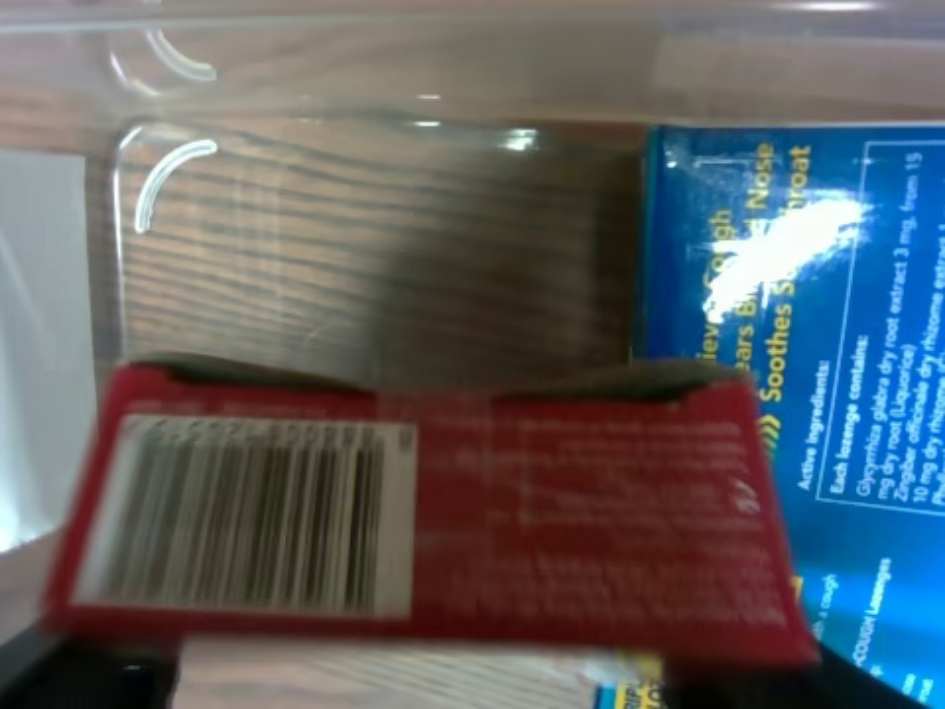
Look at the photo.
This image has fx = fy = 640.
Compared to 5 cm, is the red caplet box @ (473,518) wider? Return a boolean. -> false
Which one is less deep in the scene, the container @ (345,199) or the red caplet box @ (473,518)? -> red caplet box
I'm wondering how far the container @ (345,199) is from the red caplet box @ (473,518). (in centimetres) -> 10.5
